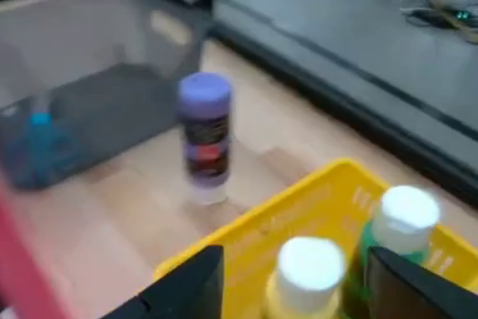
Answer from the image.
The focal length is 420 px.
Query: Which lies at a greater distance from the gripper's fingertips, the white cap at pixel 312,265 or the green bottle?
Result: The green bottle
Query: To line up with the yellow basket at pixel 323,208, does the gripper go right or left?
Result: Right
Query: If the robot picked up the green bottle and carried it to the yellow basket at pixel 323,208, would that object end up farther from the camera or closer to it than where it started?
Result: Farther
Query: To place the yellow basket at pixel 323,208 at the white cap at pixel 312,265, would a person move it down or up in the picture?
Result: Down
